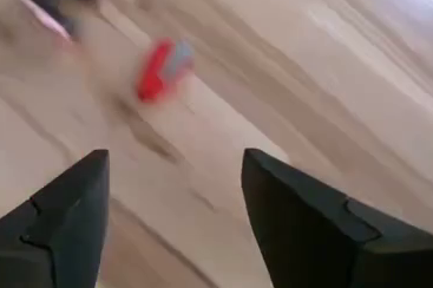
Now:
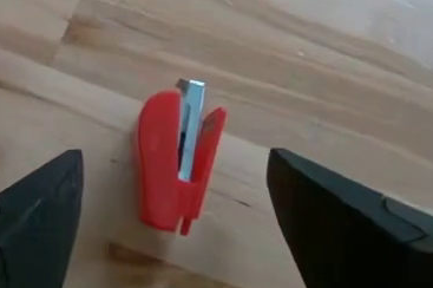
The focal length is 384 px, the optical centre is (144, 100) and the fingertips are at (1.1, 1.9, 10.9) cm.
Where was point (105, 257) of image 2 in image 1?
[114, 104]
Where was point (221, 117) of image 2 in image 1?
[192, 64]
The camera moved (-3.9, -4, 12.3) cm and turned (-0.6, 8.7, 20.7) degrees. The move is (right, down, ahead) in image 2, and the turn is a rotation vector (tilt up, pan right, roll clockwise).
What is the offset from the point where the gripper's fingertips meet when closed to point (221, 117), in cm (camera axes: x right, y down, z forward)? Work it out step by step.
In image 1: (192, 64)
Lens distortion: small
Corrected for the turn = (192, 64) rotated by (0.6, -8.7, -20.7) degrees = (118, 56)
Parallax in x = 118 - 221 = -103 px
Pixels from centre = 118 - 144 = -26 px
Depth = (focal length * move right - pixels from centre * move ahead) / parallax = (384 * (-3.9) - (-26) * 12.3) / (-103) = (-1497.6 - (-319.8)) / (-103) = -1177.8 / (-103) = 11.4 cm
Right of the camera = (x - centre x) * depth / focal length = (221 - 144) * 11.4 / 384 = 2.3 cm
Down from the camera = (y - centre y) * depth / focal length = (117 - 100) * 11.4 / 384 = 0.5 cm
Offset = (right, down, depth) - fingertips = (2.3, 0.5, 11.4) - (1.1, 1.9, 10.9) = (1.2, -1.4, 0.5) cm
If I closed now, would that point be between the fingertips? maybe
